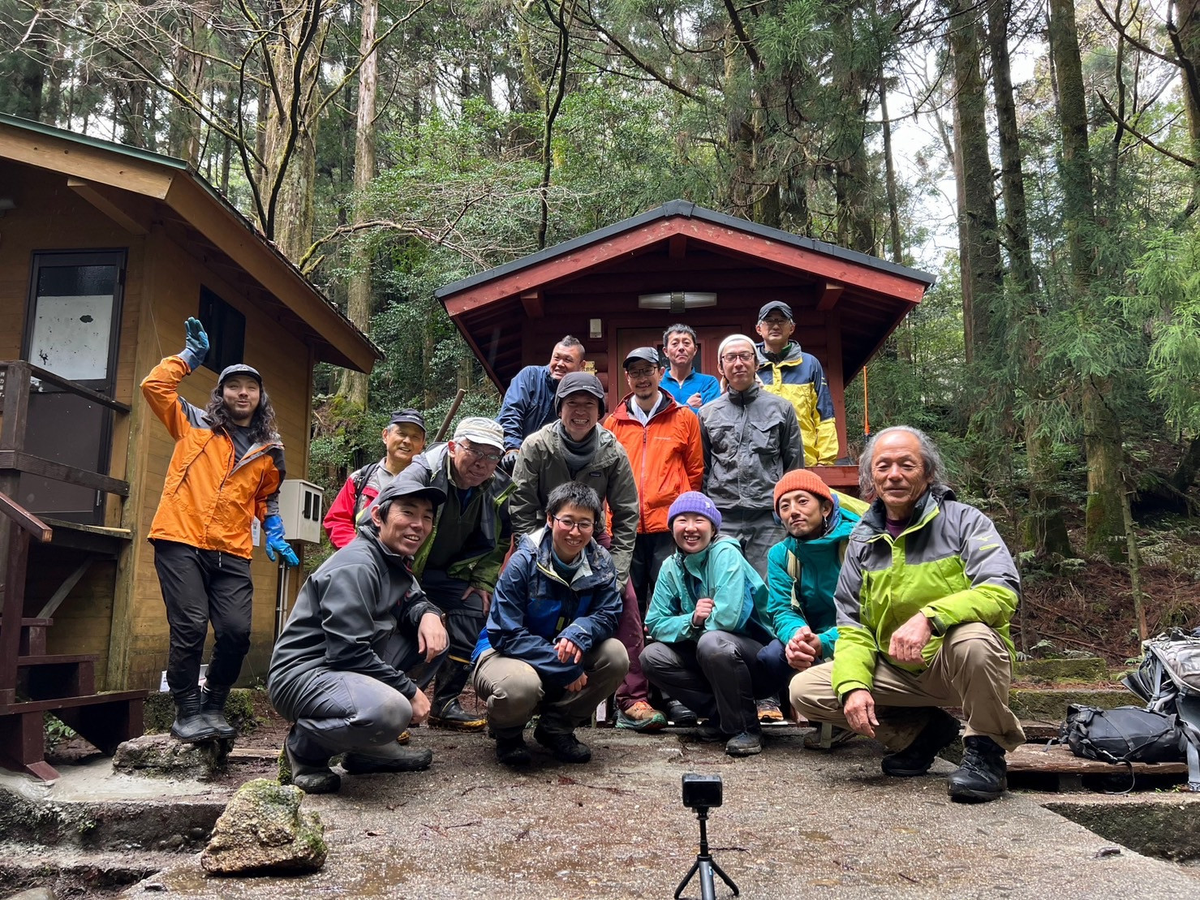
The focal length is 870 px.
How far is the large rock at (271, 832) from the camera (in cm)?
259.4
